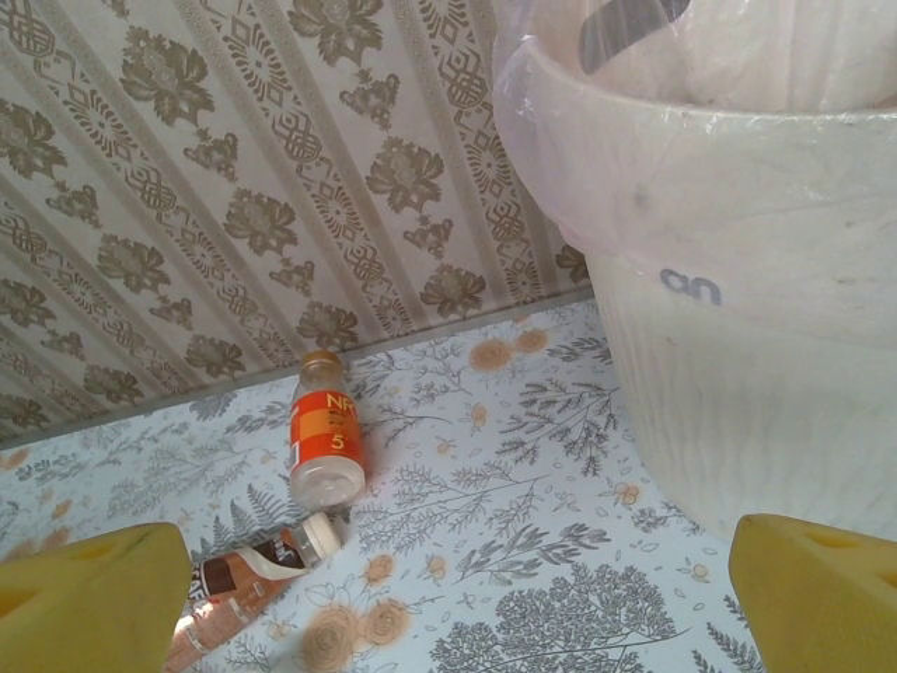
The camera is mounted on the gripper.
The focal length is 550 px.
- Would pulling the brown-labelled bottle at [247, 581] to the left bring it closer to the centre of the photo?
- no
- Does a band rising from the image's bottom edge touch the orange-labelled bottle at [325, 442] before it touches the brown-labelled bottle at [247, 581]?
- no
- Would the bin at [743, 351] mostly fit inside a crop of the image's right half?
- yes
